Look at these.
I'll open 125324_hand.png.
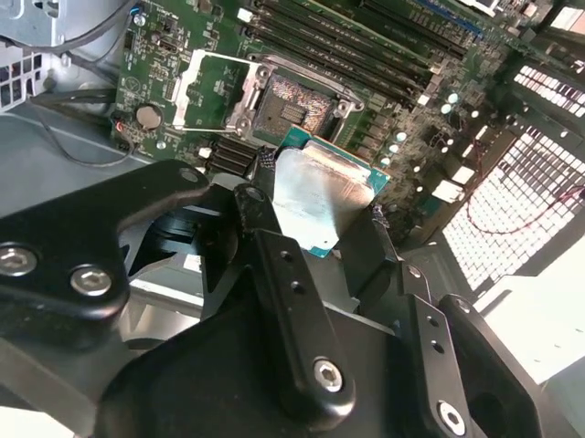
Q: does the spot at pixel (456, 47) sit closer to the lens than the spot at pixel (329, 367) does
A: No
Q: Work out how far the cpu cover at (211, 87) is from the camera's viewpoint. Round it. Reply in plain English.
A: The distance from the camera to the cpu cover at (211, 87) is 12 inches.
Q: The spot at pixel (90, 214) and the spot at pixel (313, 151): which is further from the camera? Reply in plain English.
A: Of the two, the spot at pixel (90, 214) and the spot at pixel (313, 151), the farther is the spot at pixel (313, 151).
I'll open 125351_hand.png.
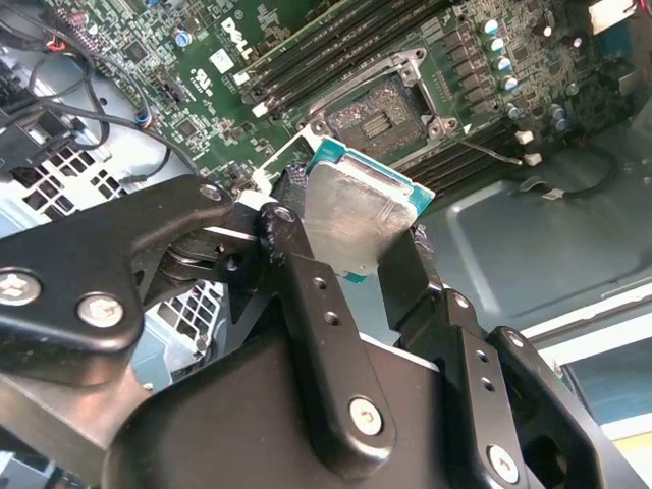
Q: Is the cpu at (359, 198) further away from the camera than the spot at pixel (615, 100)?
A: No
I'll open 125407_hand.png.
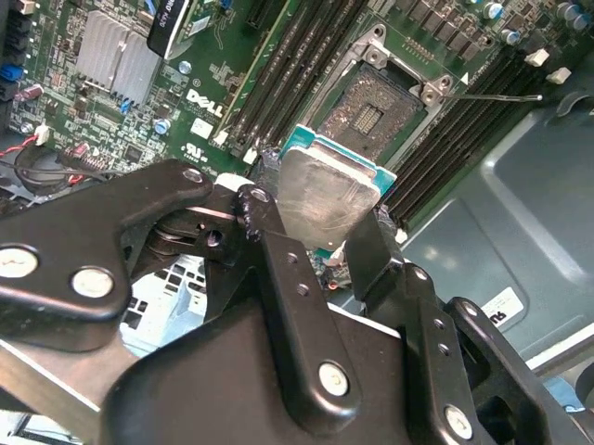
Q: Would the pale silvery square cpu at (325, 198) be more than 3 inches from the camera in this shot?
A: Yes
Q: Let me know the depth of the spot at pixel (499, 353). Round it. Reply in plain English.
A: From where the picture was taken, the spot at pixel (499, 353) is about 4 inches away.
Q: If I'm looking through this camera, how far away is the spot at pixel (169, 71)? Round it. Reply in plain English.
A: The spot at pixel (169, 71) sits 9 inches from the camera.
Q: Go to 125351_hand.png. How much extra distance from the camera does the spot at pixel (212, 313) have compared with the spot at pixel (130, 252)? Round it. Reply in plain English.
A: From the viewpoint, the spot at pixel (212, 313) is farther than the spot at pixel (130, 252) by approximately 12 inches.
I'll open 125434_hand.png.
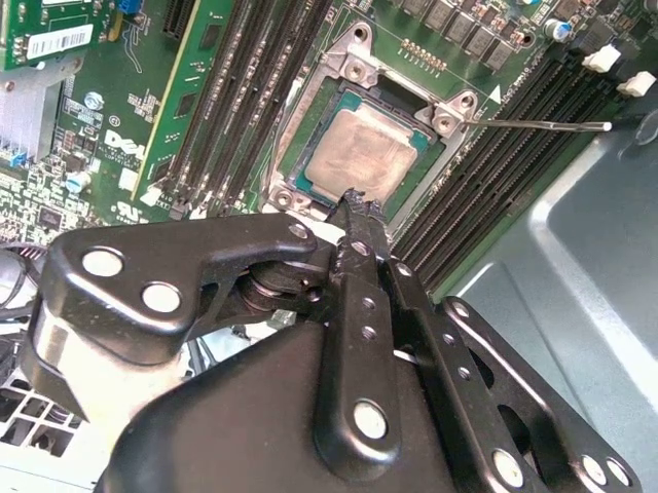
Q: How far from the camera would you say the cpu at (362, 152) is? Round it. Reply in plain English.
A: The cpu at (362, 152) is at a depth of 7 inches.
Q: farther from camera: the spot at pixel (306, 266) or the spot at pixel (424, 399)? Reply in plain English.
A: Looking at the spot at pixel (306, 266) and the spot at pixel (424, 399), the one further back is the spot at pixel (306, 266).
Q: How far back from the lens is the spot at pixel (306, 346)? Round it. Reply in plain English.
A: The range from the camera to the spot at pixel (306, 346) is 3 inches.
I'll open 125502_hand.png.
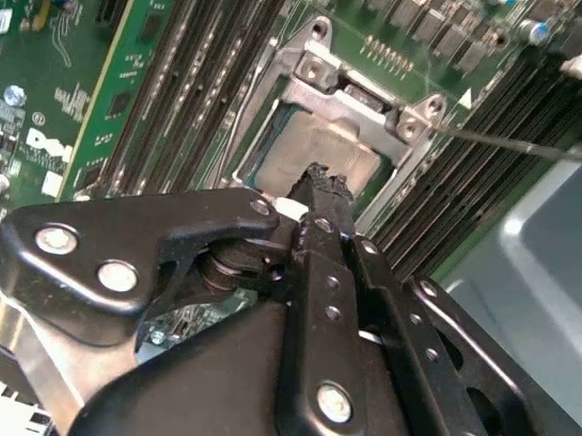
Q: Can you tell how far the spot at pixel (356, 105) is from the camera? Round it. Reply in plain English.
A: The image puts the spot at pixel (356, 105) at a depth of 7 inches.
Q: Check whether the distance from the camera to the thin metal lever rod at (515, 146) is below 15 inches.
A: Yes
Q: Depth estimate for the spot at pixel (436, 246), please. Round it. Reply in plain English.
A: The spot at pixel (436, 246) lies at roughly 8 inches from the camera.
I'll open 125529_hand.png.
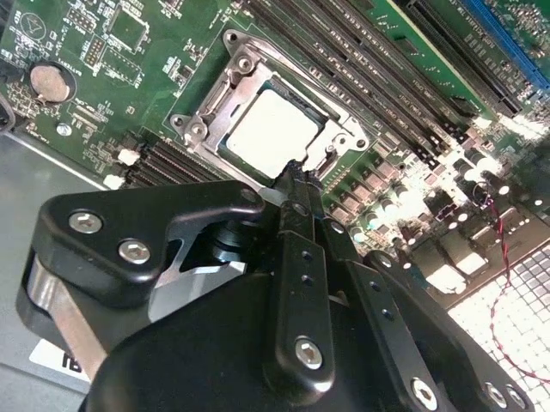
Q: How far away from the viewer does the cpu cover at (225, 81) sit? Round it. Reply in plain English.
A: The distance between the camera and the cpu cover at (225, 81) comes out to 7 inches.
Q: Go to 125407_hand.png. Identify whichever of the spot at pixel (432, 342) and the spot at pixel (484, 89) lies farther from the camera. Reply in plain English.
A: Measured from the camera, the farther of the spot at pixel (432, 342) and the spot at pixel (484, 89) is the spot at pixel (484, 89).
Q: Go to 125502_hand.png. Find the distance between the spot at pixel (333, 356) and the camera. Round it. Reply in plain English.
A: In camera coordinates, the spot at pixel (333, 356) has a depth of 3 inches.
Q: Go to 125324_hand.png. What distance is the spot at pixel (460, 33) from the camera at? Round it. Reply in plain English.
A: The image puts the spot at pixel (460, 33) at a depth of 11 inches.
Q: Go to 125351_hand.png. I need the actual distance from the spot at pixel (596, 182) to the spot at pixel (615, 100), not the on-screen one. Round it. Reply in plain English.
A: The distance from the spot at pixel (596, 182) to the spot at pixel (615, 100) is 3 inches.
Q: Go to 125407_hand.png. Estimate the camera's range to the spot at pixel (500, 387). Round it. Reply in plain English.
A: The image puts the spot at pixel (500, 387) at a depth of 4 inches.
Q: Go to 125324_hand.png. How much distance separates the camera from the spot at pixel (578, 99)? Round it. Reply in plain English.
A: The camera sees the spot at pixel (578, 99) at a depth of 9 inches.
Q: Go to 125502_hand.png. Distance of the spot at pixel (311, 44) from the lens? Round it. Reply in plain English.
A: The spot at pixel (311, 44) has a depth from the camera of 6 inches.
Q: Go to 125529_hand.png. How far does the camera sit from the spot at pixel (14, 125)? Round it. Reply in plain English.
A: Seen from the camera, the spot at pixel (14, 125) lies at a depth of 8 inches.
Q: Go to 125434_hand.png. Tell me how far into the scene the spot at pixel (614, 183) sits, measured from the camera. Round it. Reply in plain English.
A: Looking through the camera, the spot at pixel (614, 183) is about 7 inches away.
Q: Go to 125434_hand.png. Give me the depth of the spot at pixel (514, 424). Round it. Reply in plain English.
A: The depth of the spot at pixel (514, 424) is 4 inches.
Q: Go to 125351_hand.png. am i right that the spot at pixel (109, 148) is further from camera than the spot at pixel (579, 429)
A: Yes
